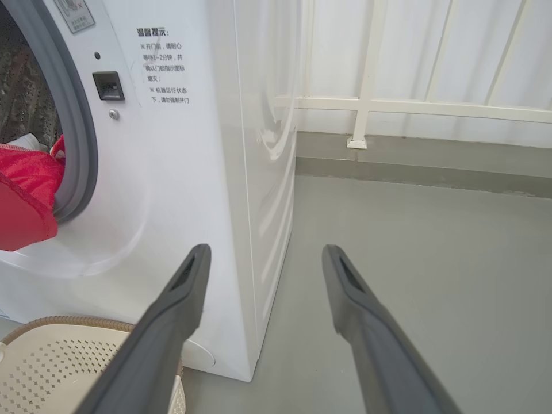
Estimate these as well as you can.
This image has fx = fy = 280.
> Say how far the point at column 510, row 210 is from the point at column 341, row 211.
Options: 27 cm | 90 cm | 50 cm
50 cm
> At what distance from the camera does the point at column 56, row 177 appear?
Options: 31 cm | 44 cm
31 cm
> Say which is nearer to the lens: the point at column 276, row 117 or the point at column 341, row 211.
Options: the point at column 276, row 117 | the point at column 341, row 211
the point at column 276, row 117
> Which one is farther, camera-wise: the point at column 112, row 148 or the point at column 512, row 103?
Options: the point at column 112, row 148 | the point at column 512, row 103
the point at column 512, row 103
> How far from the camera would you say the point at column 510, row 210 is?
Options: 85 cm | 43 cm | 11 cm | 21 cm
85 cm
